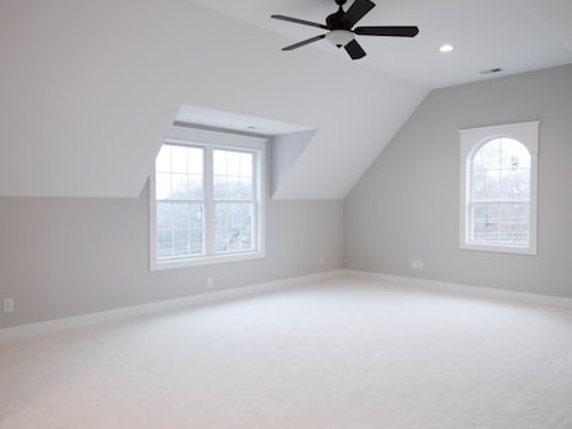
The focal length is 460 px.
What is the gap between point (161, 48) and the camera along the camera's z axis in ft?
12.8

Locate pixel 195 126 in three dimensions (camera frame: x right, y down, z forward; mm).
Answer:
(-1149, -1112, 5761)

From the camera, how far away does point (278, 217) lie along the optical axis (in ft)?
22.7

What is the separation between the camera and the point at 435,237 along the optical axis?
268 inches

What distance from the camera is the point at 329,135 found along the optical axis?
6326 mm

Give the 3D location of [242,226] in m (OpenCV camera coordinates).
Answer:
(-0.63, 0.17, 6.56)

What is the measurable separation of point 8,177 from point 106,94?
3.90 ft

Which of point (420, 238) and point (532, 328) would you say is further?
point (420, 238)

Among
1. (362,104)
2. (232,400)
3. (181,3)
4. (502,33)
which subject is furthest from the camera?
(362,104)

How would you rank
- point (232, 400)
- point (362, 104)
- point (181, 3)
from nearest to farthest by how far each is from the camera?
1. point (232, 400)
2. point (181, 3)
3. point (362, 104)

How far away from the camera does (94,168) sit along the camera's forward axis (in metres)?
4.54

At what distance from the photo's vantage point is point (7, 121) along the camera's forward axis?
3695mm

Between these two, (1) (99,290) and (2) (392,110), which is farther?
(2) (392,110)

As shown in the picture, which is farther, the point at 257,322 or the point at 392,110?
the point at 392,110

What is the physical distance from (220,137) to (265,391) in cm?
374

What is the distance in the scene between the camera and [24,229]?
433cm

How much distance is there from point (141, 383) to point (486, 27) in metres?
4.25

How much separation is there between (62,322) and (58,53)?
8.53 feet

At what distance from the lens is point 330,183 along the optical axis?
289 inches

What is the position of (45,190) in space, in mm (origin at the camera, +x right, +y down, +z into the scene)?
(-2344, -236, 4399)

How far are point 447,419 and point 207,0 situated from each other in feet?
11.3

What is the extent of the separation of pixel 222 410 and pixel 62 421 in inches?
37.2

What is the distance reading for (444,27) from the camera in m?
4.31
